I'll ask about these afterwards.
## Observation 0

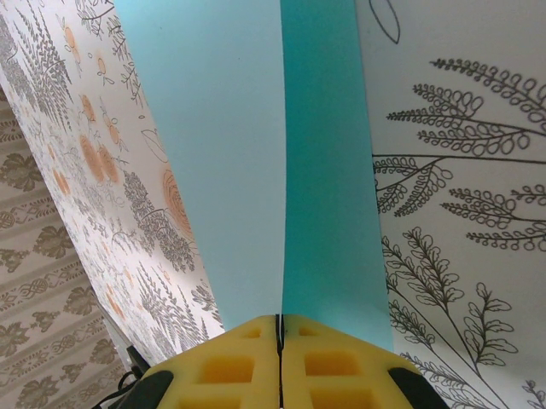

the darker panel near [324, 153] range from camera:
3 inches.
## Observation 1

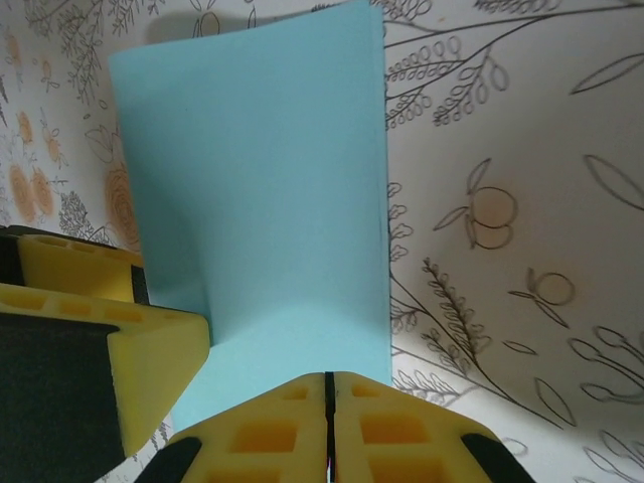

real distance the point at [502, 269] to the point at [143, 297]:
5 inches.
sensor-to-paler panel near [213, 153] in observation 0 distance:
5 inches.
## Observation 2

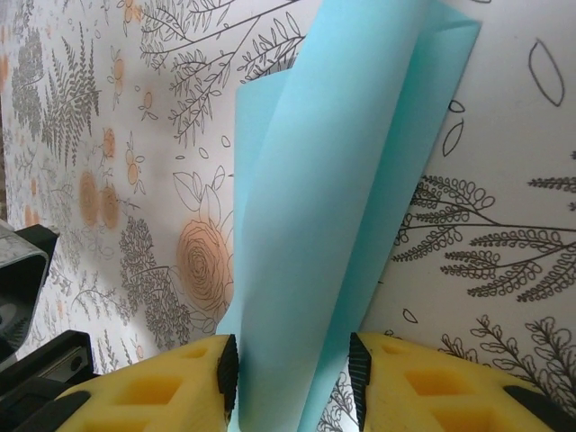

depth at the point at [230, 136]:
5 inches.
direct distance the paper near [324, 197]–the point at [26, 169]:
17 inches.
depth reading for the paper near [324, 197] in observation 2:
3 inches.
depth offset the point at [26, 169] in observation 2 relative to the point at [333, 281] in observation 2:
12 inches.
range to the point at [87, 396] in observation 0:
29 inches.
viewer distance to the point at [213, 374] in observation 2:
3 inches.
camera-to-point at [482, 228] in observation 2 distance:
3 inches.
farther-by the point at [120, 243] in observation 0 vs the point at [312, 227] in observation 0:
8 inches.
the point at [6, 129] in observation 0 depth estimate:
22 inches.
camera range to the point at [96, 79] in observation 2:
9 inches.
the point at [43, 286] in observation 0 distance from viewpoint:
25 inches.
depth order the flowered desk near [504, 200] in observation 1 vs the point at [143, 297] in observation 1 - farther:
The point at [143, 297] in observation 1.
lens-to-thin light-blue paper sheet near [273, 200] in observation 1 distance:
5 inches.
